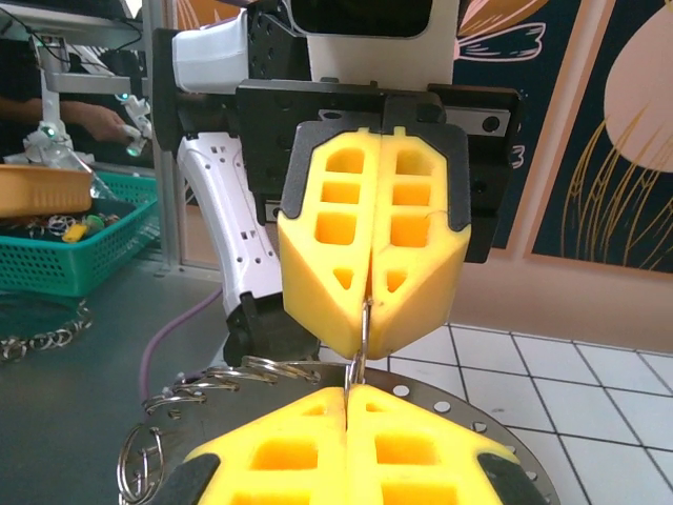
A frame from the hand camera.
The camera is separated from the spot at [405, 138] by 12.7 centimetres.
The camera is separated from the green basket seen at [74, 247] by 56.7 centimetres.
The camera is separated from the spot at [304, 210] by 11.3 centimetres.
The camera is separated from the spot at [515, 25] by 56.5 centimetres.
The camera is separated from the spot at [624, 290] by 70.1 centimetres.
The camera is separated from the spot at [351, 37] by 13.8 centimetres.
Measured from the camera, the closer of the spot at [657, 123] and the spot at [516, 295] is the spot at [657, 123].
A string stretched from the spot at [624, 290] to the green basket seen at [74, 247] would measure 86.5 centimetres.
